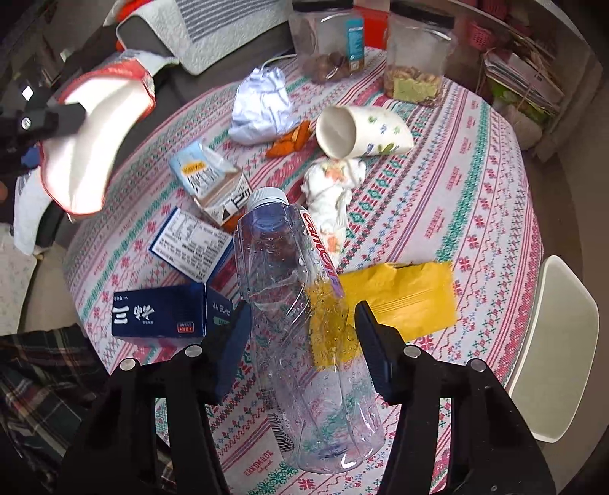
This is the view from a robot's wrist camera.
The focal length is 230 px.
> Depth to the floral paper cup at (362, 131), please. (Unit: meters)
0.181 m.
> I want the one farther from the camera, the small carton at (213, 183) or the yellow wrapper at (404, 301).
The small carton.
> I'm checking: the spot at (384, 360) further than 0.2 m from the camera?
Nope.
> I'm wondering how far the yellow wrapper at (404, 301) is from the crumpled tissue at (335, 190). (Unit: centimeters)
11.2 cm.
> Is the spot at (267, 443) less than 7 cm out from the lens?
Nope.
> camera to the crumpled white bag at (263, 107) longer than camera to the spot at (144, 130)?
Nope.
